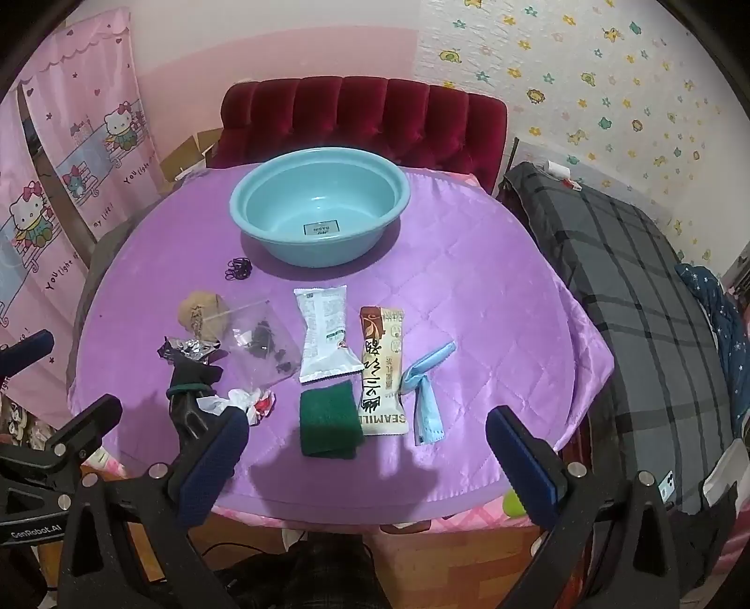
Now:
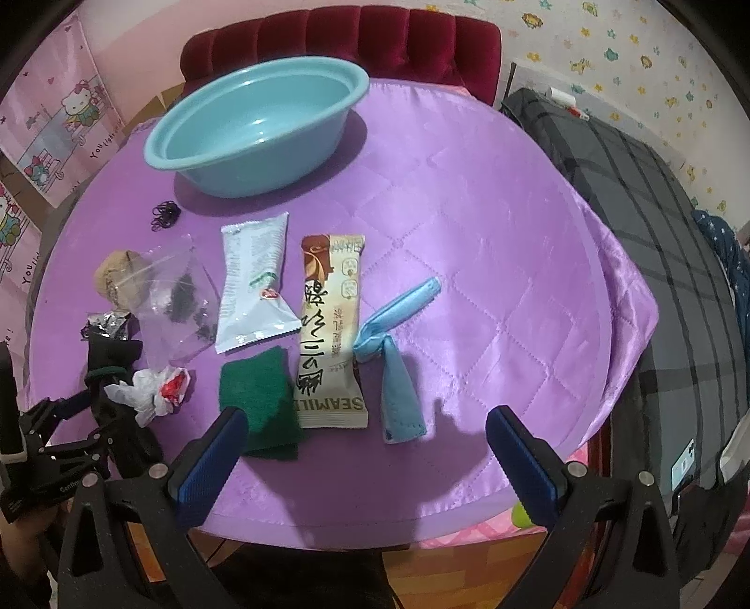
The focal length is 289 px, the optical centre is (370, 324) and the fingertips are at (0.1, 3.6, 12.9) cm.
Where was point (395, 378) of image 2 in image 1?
[428, 402]
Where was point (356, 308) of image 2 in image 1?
[400, 358]
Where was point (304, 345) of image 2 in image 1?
[366, 381]
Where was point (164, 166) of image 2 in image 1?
[254, 233]
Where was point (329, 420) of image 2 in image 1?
[382, 429]
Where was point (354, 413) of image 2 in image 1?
[399, 425]
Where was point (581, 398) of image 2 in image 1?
[549, 422]
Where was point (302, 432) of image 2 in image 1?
[364, 438]
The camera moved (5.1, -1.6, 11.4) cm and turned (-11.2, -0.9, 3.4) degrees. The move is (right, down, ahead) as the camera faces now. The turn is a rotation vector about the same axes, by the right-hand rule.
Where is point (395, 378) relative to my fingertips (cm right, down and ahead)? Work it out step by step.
Same point in image 1: (428, 402)
Lens distortion: small
Corrected for the turn = (428, 402) rotated by (11.2, 0.9, -3.4) degrees = (434, 340)
Parallax in x = 434 - 395 = 39 px
Pixels from centre = 434 - 370 = 64 px
Depth = (focal length * move right - pixels from centre * move ahead) / parallax = (289 * 5.1 - 64 * 11.4) / 39 = (1473.9 - 729.6) / 39 = 744.3 / 39 = 19.1 cm
Right of the camera = (x - centre x) * depth / focal length = (395 - 370) * 19.1 / 289 = 1.7 cm
Down from the camera = (y - centre y) * depth / focal length = (378 - 324) * 19.1 / 289 = 3.6 cm
Offset = (right, down, depth) - fingertips = (1.7, 3.6, 19.1) - (0.1, 3.6, 12.9) = (1.6, 0.0, 6.2) cm
Between the fingers? no
